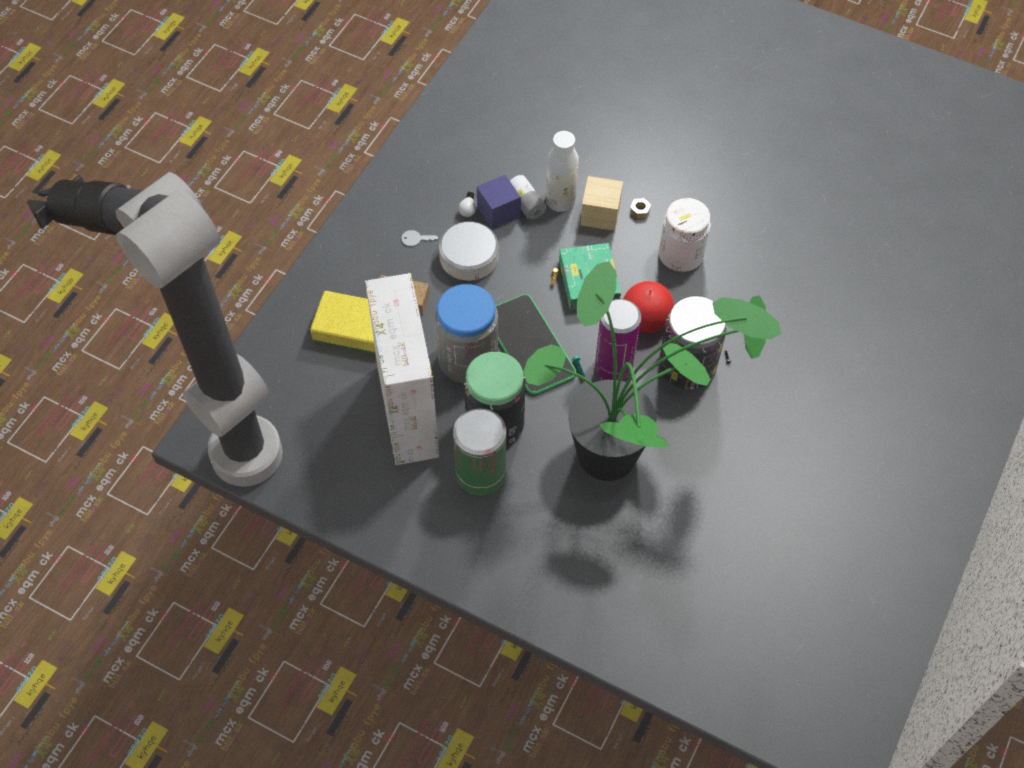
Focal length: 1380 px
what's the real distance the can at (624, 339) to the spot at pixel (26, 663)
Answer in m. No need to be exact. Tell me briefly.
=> Somewhere around 1.3 meters.
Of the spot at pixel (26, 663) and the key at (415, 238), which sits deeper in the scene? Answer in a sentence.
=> The spot at pixel (26, 663) is further away.
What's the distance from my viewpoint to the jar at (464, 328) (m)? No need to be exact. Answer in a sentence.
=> I'd say 1.8 meters.
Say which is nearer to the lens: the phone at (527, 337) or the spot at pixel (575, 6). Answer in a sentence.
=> The phone at (527, 337) is nearer the lens.
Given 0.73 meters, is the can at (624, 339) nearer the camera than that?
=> No.
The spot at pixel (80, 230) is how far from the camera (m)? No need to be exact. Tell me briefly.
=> Looks like 2.9 meters.
